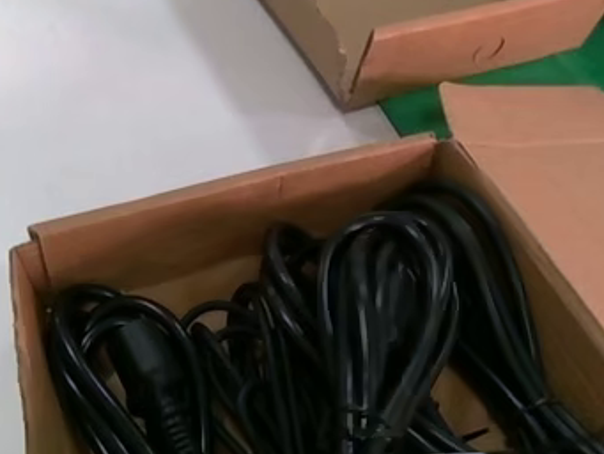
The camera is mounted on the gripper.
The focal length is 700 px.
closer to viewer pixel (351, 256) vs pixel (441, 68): pixel (351, 256)
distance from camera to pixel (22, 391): 8.4 inches
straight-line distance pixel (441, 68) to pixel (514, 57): 2.2 inches
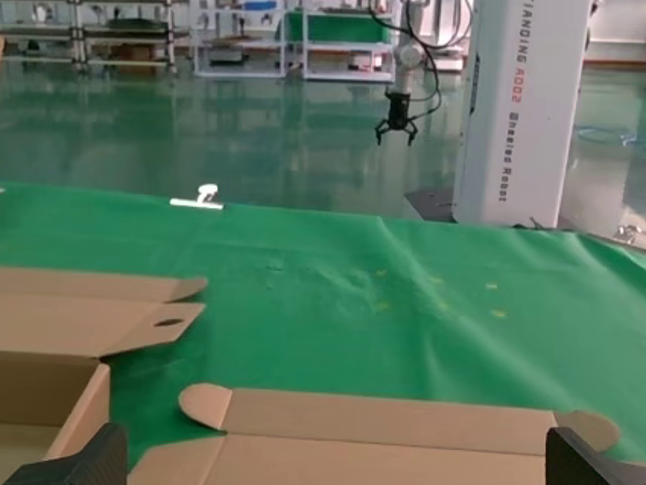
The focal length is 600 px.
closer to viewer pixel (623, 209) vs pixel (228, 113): pixel (623, 209)
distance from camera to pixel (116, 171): 117.2 inches
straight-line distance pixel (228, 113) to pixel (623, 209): 103.3 inches
